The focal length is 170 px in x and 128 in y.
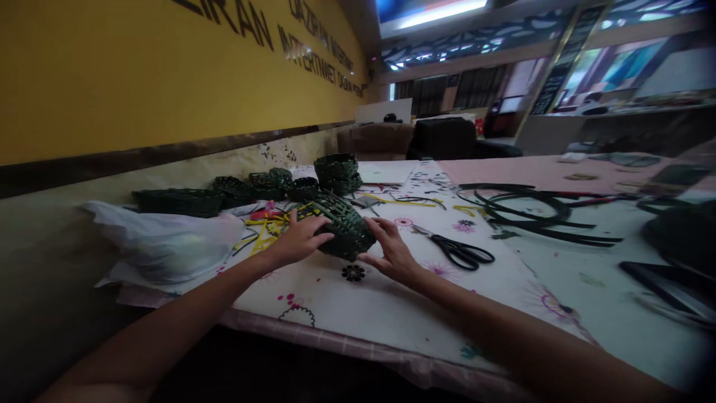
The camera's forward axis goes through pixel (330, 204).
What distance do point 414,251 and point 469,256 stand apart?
10.9 cm

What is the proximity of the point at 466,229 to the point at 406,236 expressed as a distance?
16.6 cm

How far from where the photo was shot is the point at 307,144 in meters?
1.492

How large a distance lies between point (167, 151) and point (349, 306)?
248.9 centimetres

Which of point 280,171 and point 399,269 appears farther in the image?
point 280,171

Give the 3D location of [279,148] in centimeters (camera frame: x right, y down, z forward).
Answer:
(-33.4, -48.5, 113.8)

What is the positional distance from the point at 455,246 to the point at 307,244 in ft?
1.151

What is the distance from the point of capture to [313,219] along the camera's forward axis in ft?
0.970

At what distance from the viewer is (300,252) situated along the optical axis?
0.867 ft

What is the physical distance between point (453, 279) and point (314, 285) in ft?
0.909

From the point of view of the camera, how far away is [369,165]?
1093 mm

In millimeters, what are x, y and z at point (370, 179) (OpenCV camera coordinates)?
(203, -175, 892)

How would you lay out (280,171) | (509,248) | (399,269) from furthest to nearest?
(280,171) > (509,248) > (399,269)

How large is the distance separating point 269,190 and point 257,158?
38.2 cm

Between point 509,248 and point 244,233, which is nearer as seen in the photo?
point 509,248

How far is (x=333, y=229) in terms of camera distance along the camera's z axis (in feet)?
1.081

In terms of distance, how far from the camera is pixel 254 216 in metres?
0.682

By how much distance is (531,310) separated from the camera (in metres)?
0.273

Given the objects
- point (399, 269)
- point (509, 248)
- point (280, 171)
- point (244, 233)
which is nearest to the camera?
point (399, 269)

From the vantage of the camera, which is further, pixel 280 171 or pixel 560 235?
pixel 280 171

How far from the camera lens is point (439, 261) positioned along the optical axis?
1.250ft

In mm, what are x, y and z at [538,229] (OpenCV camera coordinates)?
(533, 82, 445)

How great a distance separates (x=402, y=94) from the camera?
4255 mm
